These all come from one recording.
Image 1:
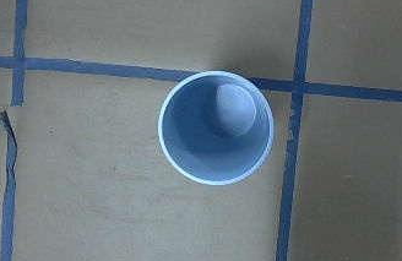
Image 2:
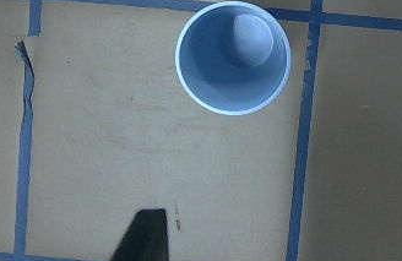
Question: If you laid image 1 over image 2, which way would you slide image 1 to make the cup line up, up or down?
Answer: up

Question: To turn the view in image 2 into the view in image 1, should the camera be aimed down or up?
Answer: up

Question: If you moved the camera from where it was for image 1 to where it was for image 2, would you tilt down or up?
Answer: down

